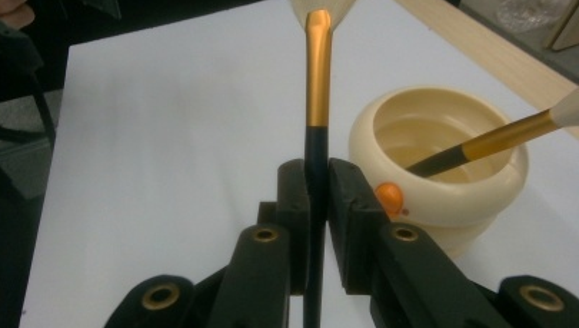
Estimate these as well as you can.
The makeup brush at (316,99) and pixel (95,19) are 24.7 in apart.
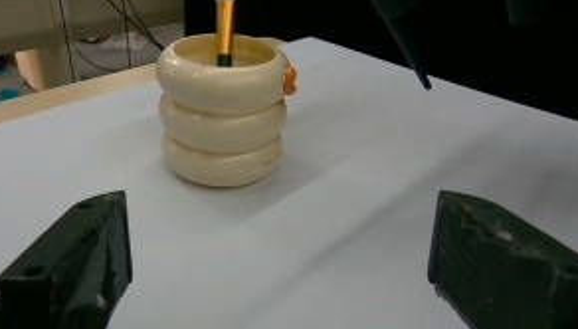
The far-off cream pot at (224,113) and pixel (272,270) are 4.5 in apart.
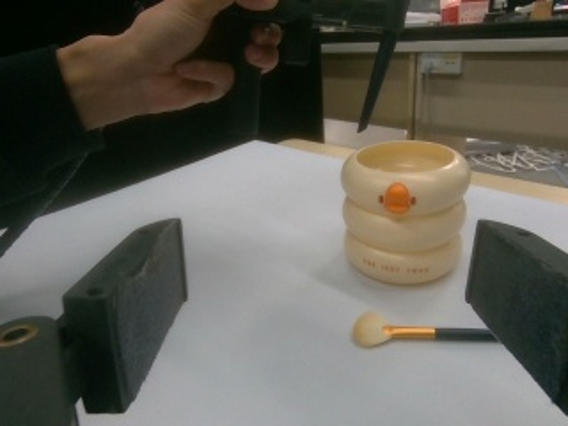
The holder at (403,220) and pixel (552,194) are 12.7 in apart.
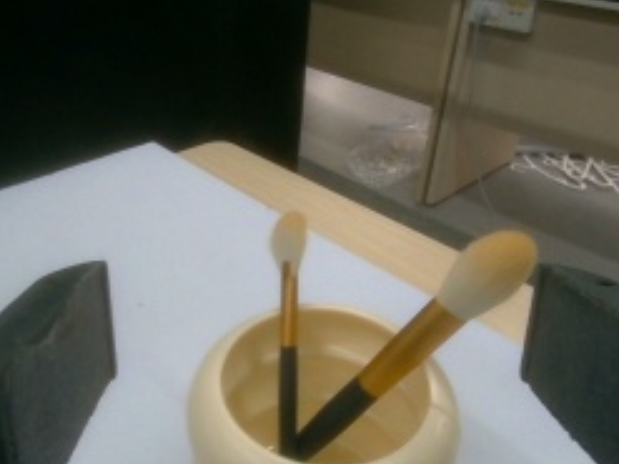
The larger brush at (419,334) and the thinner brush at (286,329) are 2.2 in apart.
